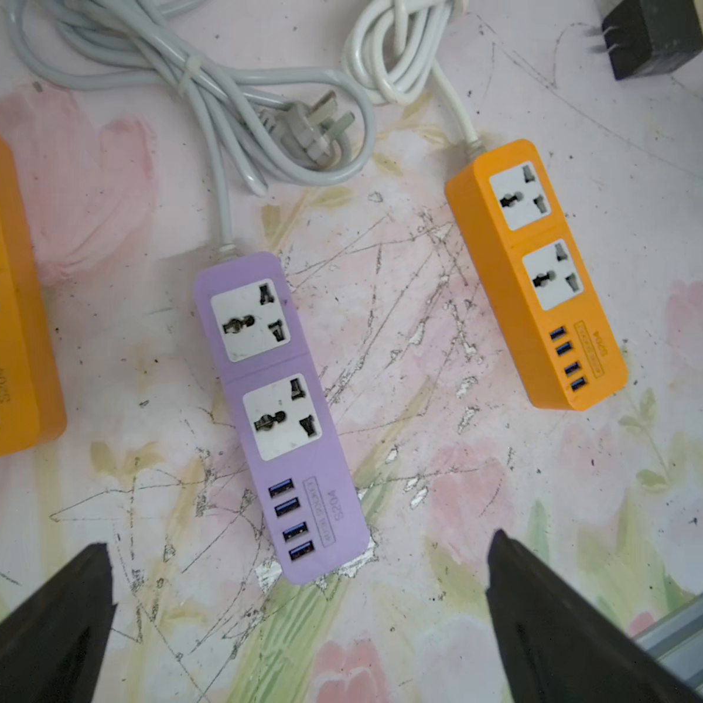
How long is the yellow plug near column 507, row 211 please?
157mm
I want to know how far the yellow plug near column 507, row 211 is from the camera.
240mm
